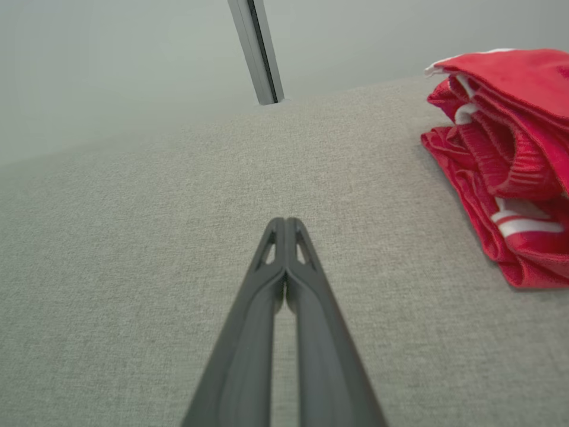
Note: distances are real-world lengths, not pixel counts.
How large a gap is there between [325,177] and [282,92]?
1.637 feet

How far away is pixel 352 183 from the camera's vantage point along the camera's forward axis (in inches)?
9.12

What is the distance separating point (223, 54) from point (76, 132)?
484 mm

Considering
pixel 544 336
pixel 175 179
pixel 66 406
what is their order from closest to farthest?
pixel 544 336, pixel 66 406, pixel 175 179

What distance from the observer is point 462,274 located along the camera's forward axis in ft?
0.537

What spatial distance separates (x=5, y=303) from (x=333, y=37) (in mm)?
644

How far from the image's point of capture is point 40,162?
0.447m

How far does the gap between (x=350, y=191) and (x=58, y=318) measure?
0.761 ft

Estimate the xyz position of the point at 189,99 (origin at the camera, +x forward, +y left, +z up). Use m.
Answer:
(0.694, 0.228, 0.275)

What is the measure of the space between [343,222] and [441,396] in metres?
0.112

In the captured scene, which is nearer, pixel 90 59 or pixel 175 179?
pixel 175 179

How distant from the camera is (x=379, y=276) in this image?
17.3cm

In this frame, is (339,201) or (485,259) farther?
(339,201)

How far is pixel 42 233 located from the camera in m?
0.282

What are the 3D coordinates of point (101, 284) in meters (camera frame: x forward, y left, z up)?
(0.216, 0.137, -0.053)

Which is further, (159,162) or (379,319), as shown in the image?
(159,162)

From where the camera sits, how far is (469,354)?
137 millimetres

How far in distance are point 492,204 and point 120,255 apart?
0.871ft

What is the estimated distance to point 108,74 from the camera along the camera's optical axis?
66.9 centimetres

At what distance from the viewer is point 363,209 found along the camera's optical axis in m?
0.210

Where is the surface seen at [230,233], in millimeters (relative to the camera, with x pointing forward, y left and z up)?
(221, 41, -15)

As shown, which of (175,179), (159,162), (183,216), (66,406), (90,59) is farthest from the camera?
(90,59)

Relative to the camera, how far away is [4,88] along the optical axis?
2.337 feet
